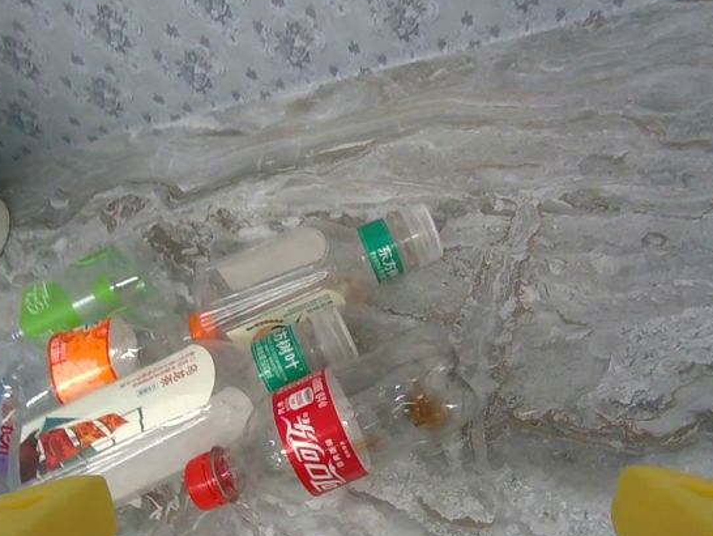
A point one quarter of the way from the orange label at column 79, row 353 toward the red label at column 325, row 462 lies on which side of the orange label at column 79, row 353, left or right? Right.
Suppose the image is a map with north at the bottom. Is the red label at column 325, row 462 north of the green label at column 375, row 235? Yes.
